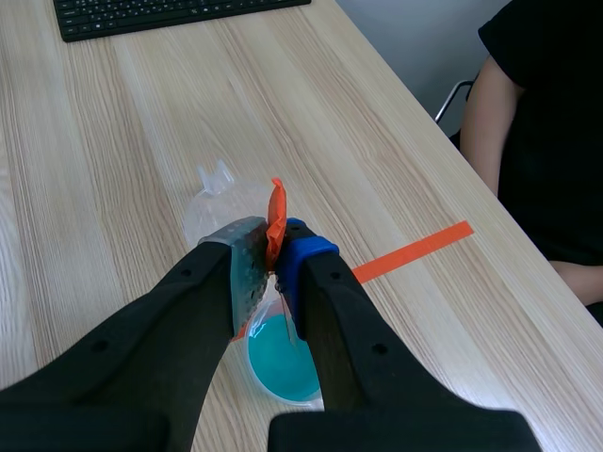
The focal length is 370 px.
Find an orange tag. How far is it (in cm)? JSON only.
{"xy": [275, 235], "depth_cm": 11.4}
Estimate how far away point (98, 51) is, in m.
0.562
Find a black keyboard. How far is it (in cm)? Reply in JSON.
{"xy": [85, 19], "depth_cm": 57.2}
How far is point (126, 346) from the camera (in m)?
0.064
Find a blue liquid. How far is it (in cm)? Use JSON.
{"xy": [284, 366], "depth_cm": 36.8}
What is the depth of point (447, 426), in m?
0.045
